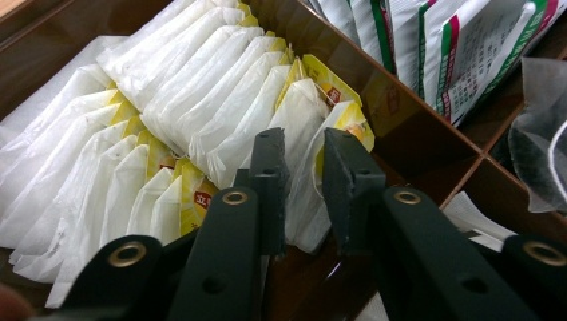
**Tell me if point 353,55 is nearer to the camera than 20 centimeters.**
yes

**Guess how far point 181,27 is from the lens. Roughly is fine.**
11 centimeters

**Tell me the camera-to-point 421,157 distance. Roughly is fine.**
11 centimeters

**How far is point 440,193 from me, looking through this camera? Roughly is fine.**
9 centimeters

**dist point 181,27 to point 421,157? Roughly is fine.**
10 centimeters

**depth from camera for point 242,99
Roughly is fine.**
10 centimeters

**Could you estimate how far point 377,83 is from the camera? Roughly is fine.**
10 centimeters

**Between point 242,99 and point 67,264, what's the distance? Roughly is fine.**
8 centimeters

